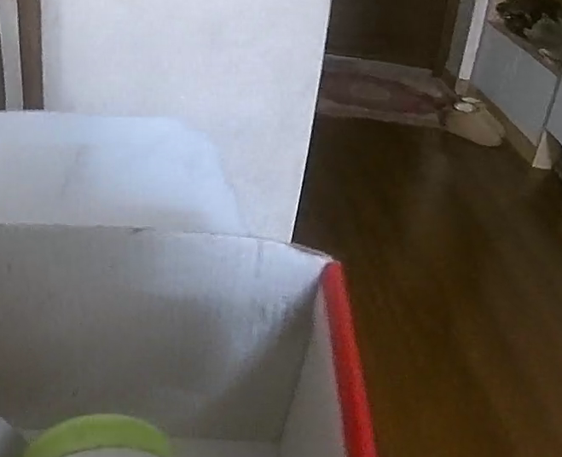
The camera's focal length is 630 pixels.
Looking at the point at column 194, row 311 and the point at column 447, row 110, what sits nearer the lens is the point at column 194, row 311.
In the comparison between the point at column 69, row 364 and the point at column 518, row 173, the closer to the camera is the point at column 69, row 364.
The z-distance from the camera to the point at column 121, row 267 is 22.0 centimeters.
